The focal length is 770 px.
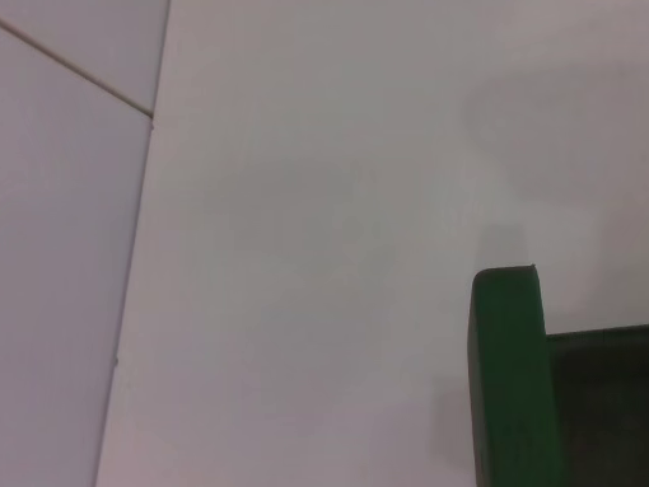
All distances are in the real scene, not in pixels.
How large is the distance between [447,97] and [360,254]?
0.08 m

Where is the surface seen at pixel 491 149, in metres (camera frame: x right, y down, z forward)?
(0.069, -0.039, 0.318)

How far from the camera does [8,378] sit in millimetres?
333

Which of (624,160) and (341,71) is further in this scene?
(341,71)

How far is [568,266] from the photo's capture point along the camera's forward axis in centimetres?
29.2

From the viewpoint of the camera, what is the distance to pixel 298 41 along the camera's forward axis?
0.40 metres

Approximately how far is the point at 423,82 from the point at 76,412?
0.719ft

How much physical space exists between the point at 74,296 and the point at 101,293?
17 mm

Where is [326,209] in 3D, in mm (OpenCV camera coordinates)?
(1, -16, 355)

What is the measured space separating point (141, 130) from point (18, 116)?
3.15 inches

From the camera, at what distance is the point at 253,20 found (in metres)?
0.42

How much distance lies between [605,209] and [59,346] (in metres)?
0.24

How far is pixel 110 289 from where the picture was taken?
0.39 m

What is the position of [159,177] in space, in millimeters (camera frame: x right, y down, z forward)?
(-89, -36, 420)

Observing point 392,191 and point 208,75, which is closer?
point 392,191

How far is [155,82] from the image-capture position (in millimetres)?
434

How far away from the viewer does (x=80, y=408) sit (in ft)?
1.20

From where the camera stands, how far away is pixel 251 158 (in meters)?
0.39

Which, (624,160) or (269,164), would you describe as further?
(269,164)

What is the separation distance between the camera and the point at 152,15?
430 mm

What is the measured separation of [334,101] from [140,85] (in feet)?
0.38
